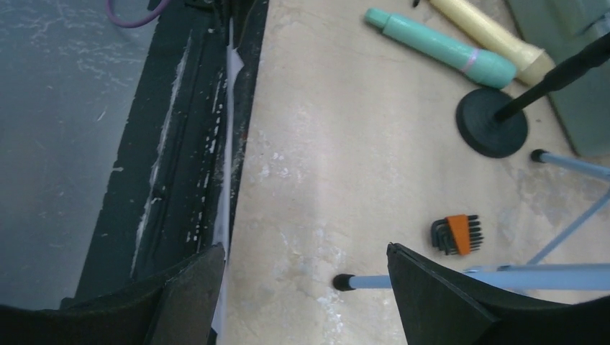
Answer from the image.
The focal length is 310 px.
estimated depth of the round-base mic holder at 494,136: 439 mm
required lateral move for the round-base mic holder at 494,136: right
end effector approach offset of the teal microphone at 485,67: 351 mm
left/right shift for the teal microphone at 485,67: 261 mm right
